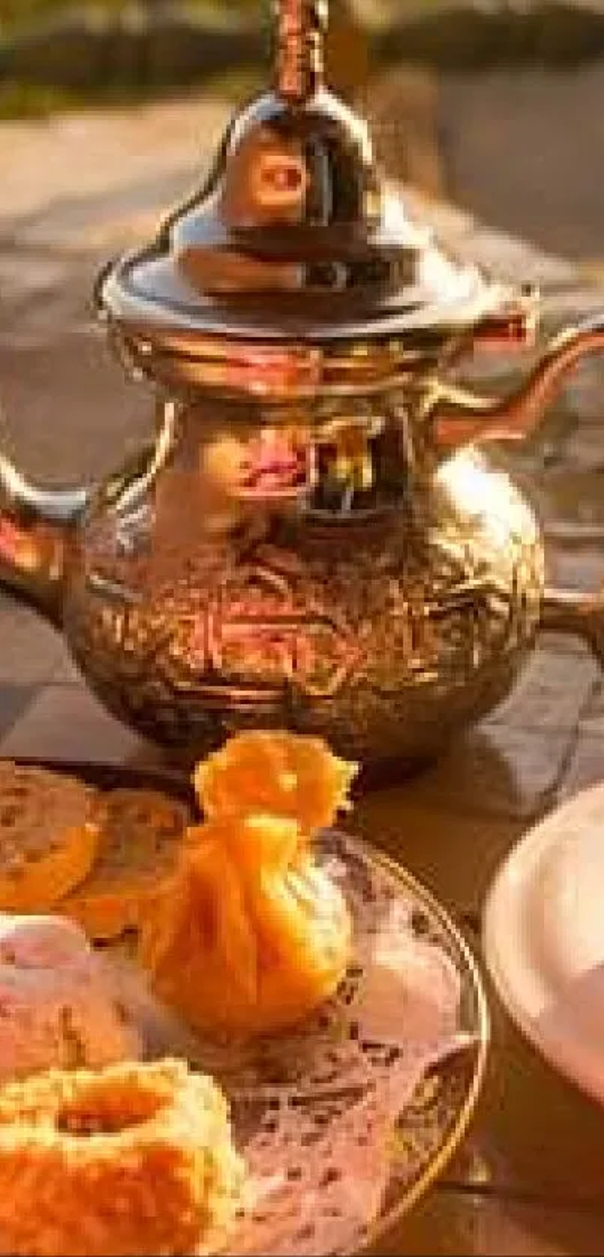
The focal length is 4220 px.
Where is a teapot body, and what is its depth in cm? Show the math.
Location: (300, 583)
Edges: (66, 579), (538, 588)
Size in the image = √((538 − 66)² + (588 − 579)²) = 472 px
Real size ≈ 12.0 cm
Distance from the camera = focal length × real size / size in the image = 4220 × 12.0 / 472 = 107.3 cm
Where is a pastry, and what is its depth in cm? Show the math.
Location: (246, 929)
Edges: (221, 1036), (275, 817)
Size in the image = √((275 − 221)² + (1036 − 817)²) = 226 px
Real size ≈ 5.0 cm
Distance from the camera = focal length × real size / size in the image = 4220 × 5.0 / 226 = 93.4 cm
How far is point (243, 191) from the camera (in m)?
1.062
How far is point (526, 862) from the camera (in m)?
0.997
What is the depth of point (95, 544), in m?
1.092
